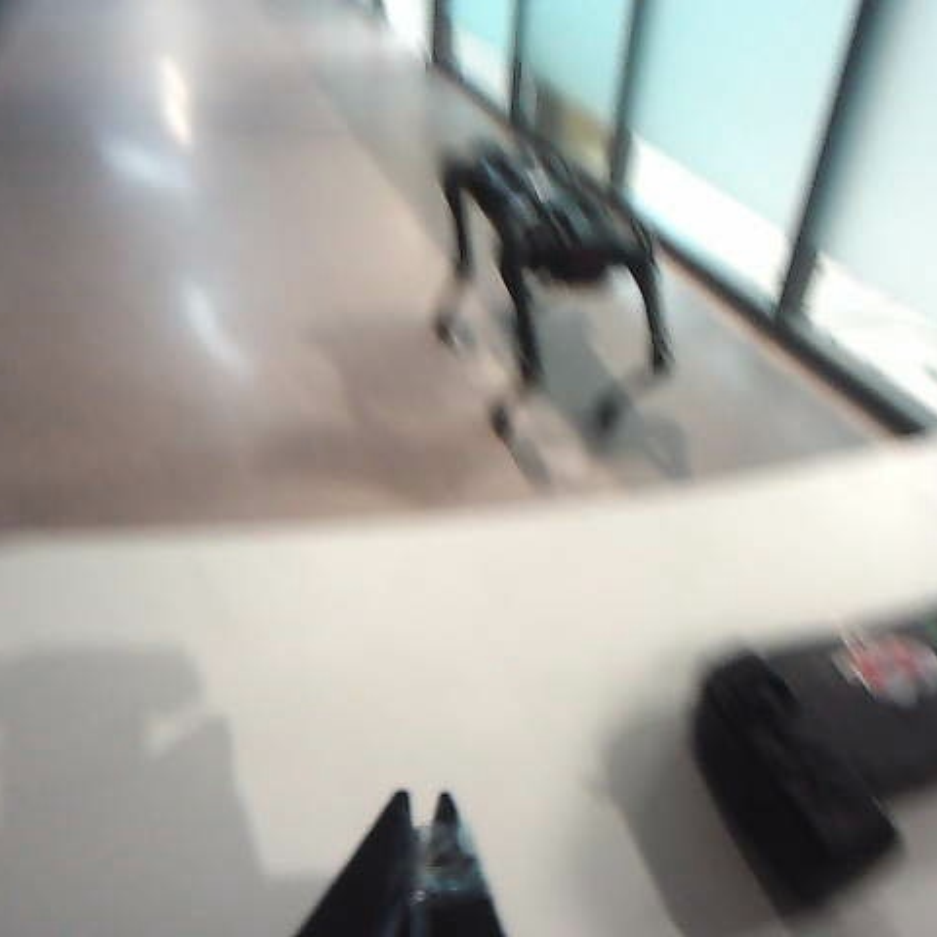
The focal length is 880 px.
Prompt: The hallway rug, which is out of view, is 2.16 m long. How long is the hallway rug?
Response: The hallway rug is 2.16 m long.

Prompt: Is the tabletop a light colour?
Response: Yes, the tabletop is a pale, creamy white.

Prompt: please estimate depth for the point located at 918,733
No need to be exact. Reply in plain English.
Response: 399 mm or so.

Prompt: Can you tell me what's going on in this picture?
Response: A blurry view from above a pale tabletop shows dark gripper jaws and a black object on the table, with a black four-legged robot standing on the shiny floor beyond, near a row of windows.

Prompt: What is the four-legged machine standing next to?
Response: It is standing on the floor next to the large windows.

